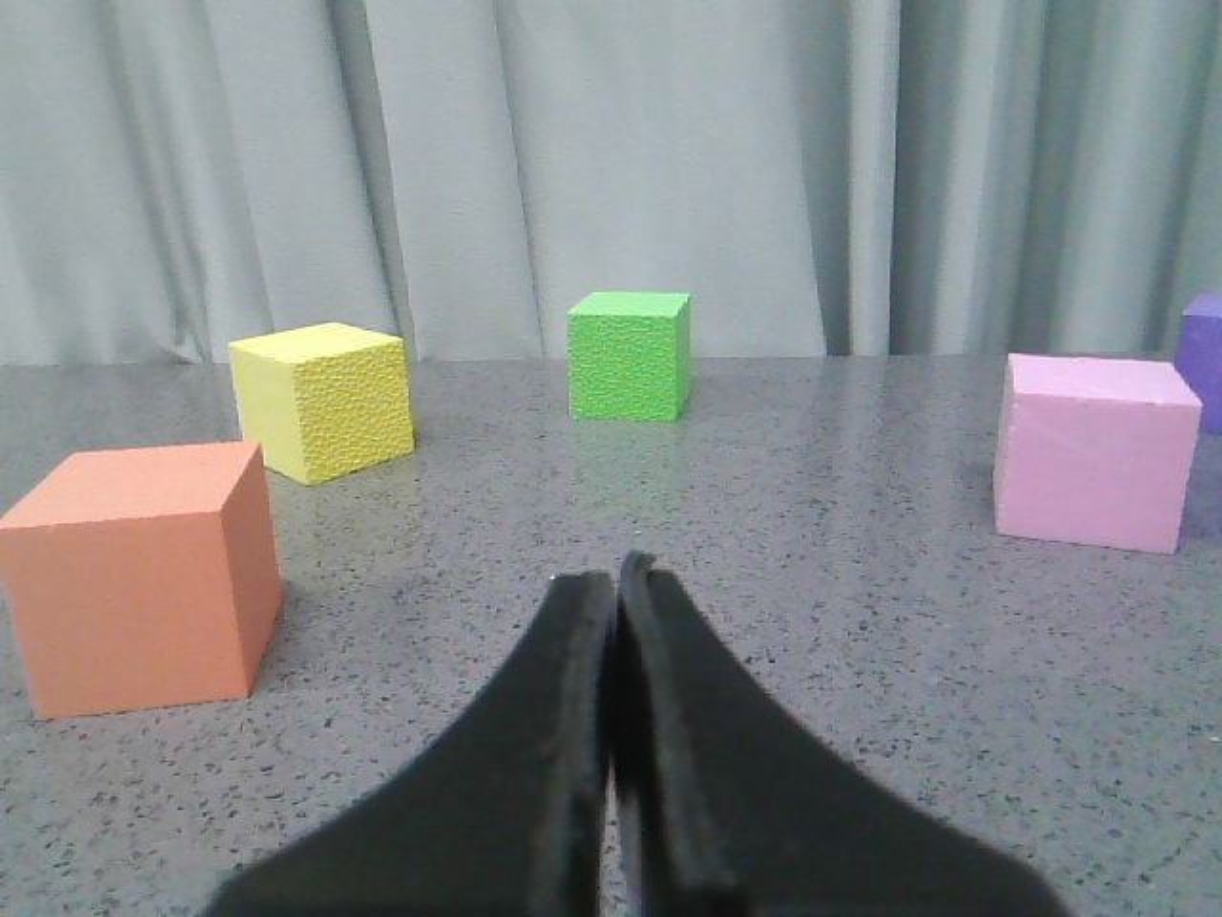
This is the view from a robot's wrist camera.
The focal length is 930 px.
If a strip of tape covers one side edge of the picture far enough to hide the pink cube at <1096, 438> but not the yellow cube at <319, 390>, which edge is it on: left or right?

Right

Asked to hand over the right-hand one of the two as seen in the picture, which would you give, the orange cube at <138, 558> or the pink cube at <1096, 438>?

The pink cube

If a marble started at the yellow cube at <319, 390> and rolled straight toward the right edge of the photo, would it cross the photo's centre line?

Yes

